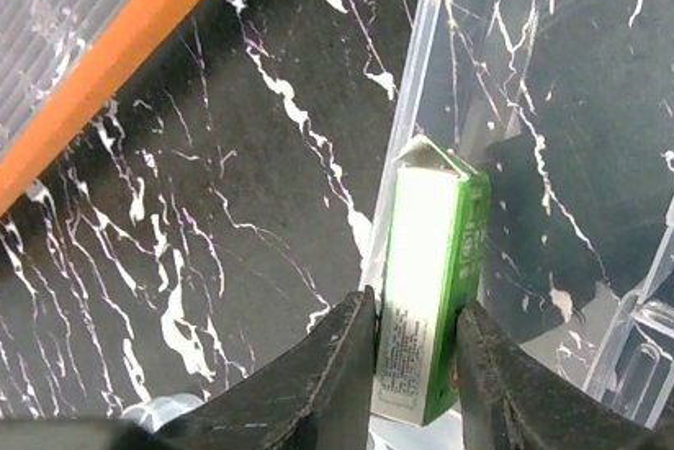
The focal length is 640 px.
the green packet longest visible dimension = 6.1 cm
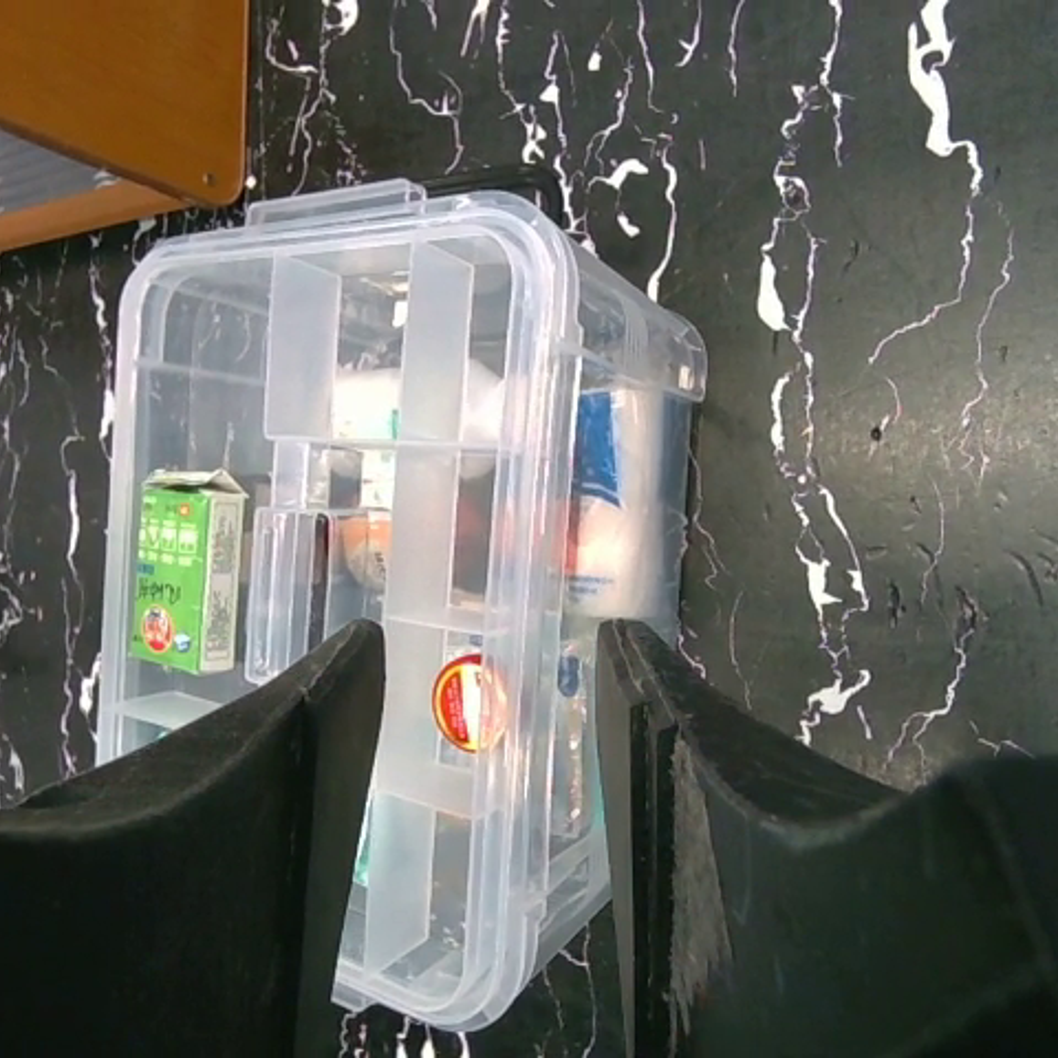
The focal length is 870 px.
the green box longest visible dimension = 6.2 cm
